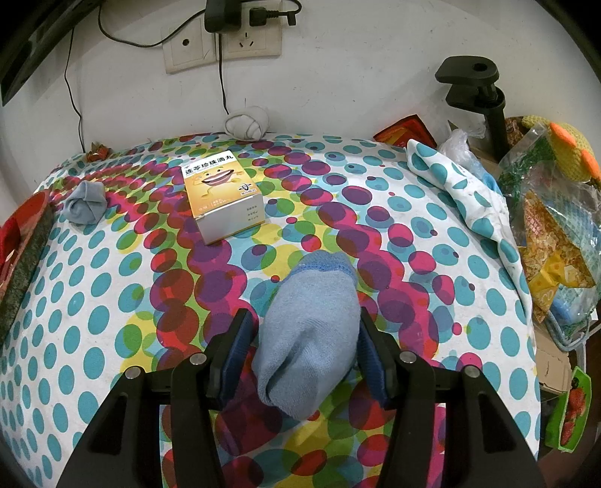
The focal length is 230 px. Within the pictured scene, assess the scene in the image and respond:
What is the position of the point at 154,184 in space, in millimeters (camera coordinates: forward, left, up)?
(222, 168, 82)

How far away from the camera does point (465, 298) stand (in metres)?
0.133

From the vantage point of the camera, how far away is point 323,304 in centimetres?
8.6

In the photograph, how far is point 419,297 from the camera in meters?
0.135

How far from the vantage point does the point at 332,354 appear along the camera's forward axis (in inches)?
3.00

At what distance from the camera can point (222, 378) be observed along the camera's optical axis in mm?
68

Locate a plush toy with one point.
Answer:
(568, 155)

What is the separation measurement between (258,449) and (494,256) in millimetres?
231

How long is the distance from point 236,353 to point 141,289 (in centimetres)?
10.3

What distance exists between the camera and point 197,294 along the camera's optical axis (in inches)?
5.41

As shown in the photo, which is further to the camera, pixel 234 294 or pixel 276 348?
pixel 234 294

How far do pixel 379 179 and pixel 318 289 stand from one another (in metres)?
0.174

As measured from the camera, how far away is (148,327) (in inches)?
4.74

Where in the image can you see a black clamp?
(473, 86)

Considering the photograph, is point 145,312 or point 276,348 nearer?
point 276,348

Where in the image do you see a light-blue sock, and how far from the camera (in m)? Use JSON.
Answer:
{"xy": [312, 330], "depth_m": 0.078}

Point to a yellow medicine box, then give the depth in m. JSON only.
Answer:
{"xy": [222, 199], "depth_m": 0.152}

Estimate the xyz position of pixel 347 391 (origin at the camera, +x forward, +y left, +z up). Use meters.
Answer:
(0.101, -0.024, -0.069)

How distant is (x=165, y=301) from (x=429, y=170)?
27.1cm

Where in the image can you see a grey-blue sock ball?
[85,207]

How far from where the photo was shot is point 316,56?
20.6 cm

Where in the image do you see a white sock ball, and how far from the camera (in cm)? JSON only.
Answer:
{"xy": [246, 124], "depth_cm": 24.8}

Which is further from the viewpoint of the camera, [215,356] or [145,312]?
[145,312]
